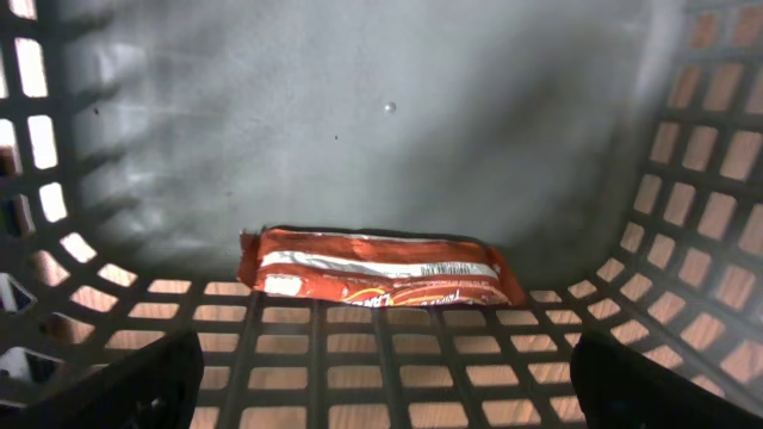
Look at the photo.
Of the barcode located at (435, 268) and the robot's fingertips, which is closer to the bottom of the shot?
The robot's fingertips
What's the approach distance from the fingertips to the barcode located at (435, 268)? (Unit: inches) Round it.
Approx. 5 in
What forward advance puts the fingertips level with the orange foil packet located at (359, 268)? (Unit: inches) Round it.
Approx. 5 in
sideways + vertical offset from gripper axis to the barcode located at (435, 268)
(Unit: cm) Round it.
Right: 3 cm / down: 7 cm
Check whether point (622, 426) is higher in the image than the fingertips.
No
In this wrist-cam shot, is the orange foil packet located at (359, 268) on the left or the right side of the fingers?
Left
